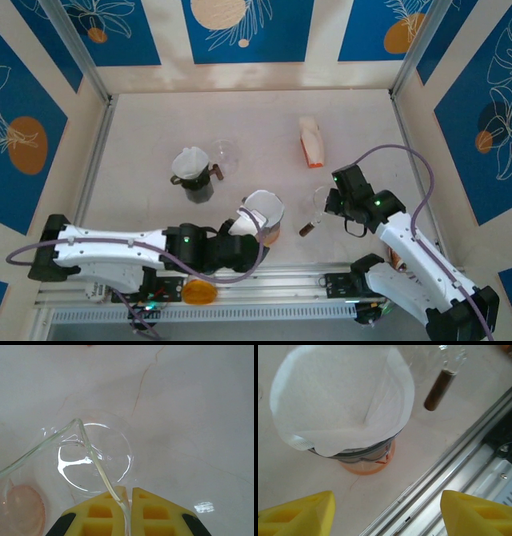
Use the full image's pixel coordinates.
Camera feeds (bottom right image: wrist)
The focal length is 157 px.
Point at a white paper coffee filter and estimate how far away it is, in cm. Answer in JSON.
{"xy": [341, 396], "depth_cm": 15.1}
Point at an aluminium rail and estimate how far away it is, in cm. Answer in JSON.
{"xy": [448, 464], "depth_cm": 28.0}
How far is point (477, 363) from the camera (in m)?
0.35
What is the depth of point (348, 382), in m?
0.15
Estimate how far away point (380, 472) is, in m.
0.27
